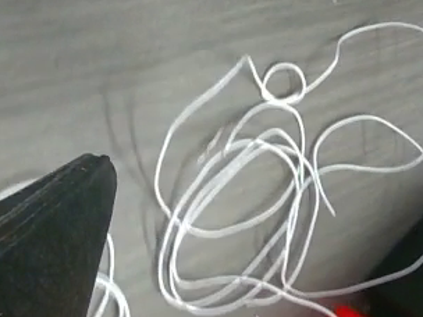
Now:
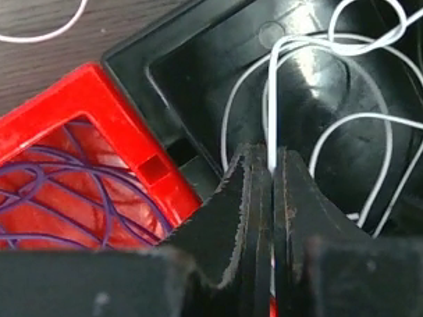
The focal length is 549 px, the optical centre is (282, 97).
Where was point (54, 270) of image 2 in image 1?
on the gripper
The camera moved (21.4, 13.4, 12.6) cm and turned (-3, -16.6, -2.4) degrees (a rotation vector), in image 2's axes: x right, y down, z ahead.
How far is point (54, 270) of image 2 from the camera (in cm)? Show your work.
Same point in image 1: it moves with the camera, so can't triangulate
Depth ≈ 3.4 cm
